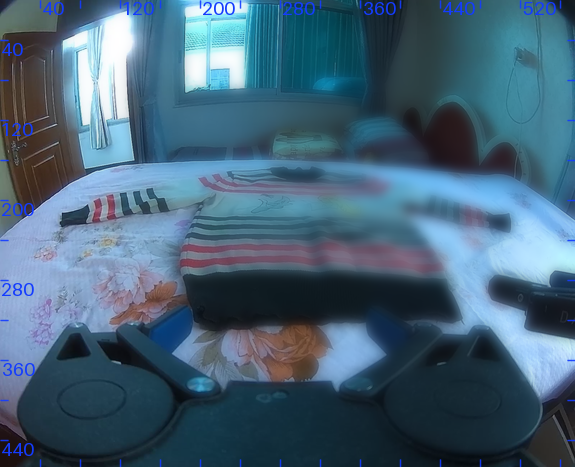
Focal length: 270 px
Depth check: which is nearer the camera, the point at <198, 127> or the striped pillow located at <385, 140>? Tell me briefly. Should be the striped pillow located at <385, 140>.
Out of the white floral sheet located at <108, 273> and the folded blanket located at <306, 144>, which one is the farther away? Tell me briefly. Farther: the folded blanket
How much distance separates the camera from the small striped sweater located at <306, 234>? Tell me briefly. About 46 cm from the camera.
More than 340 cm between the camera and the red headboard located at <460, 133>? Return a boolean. False
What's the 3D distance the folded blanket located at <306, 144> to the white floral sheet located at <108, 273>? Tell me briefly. My estimate is 154 cm.
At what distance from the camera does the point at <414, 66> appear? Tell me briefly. Depth: 179 cm.
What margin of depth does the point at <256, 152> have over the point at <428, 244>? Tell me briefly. Estimated 147 cm.
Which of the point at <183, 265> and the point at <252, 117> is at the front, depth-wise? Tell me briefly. Should be the point at <183, 265>.
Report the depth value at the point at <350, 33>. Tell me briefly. About 189 cm.
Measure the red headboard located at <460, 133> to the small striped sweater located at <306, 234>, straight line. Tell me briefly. Best guess: 169 cm.
